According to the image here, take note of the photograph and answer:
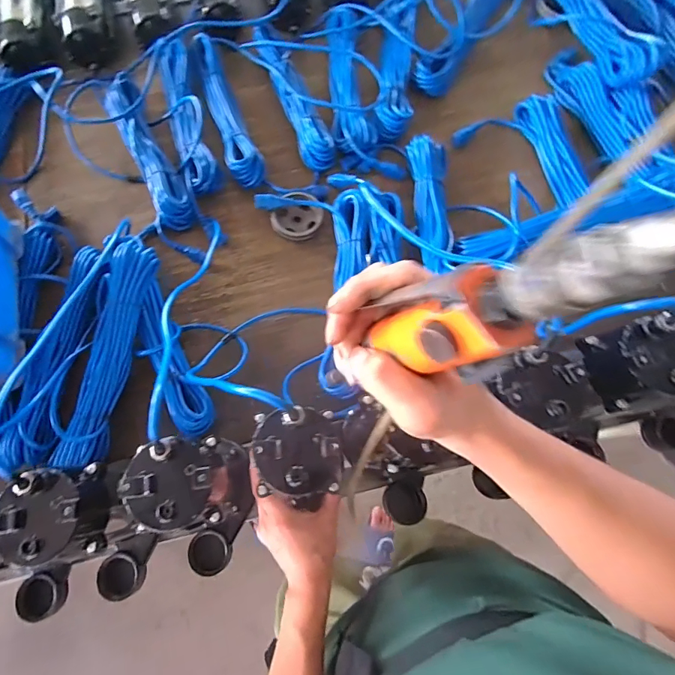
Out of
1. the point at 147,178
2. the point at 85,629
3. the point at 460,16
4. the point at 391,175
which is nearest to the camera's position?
the point at 147,178

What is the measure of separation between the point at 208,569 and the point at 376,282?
50.0 cm

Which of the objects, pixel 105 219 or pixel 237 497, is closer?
pixel 237 497

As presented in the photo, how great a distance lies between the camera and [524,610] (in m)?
0.423

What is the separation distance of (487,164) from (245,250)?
51.0 centimetres

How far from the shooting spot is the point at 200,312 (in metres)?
0.696

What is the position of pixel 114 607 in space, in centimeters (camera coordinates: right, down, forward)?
(-76.1, 91.1, 136.0)

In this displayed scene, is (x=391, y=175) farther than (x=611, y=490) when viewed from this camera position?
Yes

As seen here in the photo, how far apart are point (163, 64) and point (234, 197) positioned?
1.106ft

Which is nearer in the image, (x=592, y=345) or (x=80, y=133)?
(x=592, y=345)

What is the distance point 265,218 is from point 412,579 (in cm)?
59.4

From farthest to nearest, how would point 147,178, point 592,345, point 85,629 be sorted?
point 85,629 > point 147,178 > point 592,345

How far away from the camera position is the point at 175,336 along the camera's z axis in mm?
628

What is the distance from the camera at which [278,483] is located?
1.303 ft

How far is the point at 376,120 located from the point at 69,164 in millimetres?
594

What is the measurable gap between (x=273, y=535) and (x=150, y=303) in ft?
1.269

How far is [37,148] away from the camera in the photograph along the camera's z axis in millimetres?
748

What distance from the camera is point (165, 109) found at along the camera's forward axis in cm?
80.0

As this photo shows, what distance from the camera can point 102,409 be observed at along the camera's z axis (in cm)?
57.9

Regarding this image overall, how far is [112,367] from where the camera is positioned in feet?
1.936

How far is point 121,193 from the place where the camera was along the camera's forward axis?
760 mm

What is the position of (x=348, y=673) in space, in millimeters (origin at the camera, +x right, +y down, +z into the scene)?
(6, 316, 412)

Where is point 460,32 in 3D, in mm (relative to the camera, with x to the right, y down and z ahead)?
(245, -627, 870)
